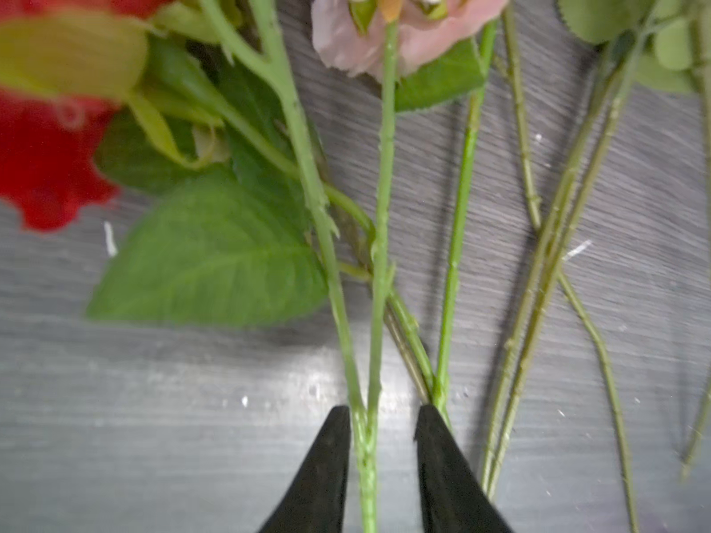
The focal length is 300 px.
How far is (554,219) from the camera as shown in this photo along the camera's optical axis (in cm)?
12.6

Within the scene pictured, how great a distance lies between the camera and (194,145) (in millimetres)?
74

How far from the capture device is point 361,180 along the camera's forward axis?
0.359 ft

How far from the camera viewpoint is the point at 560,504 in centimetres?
17.3

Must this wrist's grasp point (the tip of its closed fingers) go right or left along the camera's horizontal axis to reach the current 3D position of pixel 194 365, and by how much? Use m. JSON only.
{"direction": "left", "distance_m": 0.063}

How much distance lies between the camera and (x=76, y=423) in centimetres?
10.4

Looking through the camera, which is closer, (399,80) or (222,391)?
(399,80)

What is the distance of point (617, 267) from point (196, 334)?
0.652 feet

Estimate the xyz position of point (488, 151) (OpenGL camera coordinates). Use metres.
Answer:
(0.055, 0.045, -0.118)

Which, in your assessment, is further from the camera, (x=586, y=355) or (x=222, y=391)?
(x=586, y=355)

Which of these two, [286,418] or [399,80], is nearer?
[399,80]

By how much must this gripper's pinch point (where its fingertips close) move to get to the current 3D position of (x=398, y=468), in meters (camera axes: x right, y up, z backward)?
(0.012, -0.040, -0.043)

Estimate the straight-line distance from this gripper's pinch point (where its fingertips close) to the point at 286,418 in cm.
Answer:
4.3

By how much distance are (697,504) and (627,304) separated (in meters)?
0.201

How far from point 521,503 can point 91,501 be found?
7.74 inches

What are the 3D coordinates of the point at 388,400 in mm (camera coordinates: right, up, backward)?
(15, -54, -131)

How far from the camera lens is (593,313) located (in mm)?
150

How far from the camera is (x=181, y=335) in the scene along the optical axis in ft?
0.348

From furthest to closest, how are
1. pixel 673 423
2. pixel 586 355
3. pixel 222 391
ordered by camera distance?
pixel 673 423 > pixel 586 355 > pixel 222 391

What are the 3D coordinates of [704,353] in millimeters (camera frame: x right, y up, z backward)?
(233, -55, -181)

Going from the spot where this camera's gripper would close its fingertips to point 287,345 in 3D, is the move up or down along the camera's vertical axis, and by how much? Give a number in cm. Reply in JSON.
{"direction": "up", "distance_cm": 2.0}

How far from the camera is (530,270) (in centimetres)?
13.3

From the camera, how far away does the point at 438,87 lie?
8.1 centimetres

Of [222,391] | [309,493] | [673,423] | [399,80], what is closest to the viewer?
[309,493]

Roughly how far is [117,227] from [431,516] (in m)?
0.115

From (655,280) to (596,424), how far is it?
0.281 ft

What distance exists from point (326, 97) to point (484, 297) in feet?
0.331
